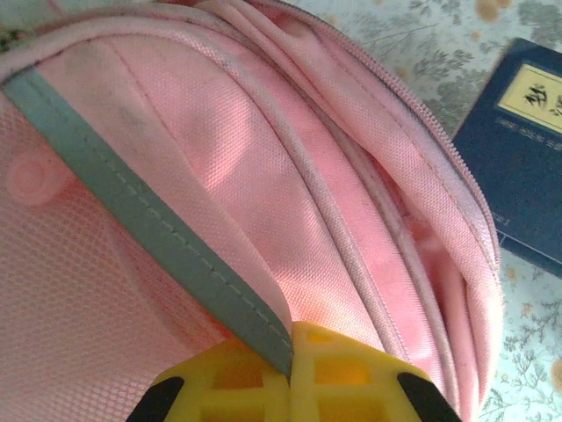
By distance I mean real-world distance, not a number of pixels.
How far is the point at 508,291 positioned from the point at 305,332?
1.415 feet

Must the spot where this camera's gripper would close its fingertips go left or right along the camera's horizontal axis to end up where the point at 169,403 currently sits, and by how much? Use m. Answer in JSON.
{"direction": "left", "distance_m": 0.021}

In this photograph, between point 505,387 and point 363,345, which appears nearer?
point 363,345

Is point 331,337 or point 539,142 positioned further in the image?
point 539,142

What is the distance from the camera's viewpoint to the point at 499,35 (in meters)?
0.482

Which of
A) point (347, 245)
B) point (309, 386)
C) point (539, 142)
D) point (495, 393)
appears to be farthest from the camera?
point (495, 393)

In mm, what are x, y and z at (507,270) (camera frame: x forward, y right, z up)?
(417, 276, -72)

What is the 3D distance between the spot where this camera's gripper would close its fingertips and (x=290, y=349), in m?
0.022

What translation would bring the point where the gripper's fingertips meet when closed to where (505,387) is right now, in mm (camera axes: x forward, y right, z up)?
(294, 252, -167)

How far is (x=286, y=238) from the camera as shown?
0.104 metres

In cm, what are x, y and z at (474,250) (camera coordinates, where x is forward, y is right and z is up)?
(11.5, 6.5, -1.3)

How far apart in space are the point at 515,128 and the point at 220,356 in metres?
0.256

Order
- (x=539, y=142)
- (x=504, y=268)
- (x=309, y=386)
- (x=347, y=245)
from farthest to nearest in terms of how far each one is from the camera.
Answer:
(x=504, y=268)
(x=539, y=142)
(x=347, y=245)
(x=309, y=386)

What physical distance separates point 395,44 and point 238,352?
1.492 ft

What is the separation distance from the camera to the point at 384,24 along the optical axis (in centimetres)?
42.9

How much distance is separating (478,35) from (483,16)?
0.117 feet

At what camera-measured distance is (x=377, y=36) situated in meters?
0.422

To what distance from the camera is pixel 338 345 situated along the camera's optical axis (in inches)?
2.96

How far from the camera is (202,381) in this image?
0.208 feet

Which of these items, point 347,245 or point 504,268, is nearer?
point 347,245

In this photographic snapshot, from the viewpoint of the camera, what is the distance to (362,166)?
12.1 cm

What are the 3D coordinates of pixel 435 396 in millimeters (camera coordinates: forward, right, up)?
(57, 26, -31)

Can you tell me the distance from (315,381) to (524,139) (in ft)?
0.815

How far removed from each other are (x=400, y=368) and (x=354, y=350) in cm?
1.1

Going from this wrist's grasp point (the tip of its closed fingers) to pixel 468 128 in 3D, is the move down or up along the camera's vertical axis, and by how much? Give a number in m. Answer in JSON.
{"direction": "up", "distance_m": 0.094}

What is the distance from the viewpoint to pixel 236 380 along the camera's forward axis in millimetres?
73

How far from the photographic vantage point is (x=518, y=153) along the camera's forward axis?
0.776 feet
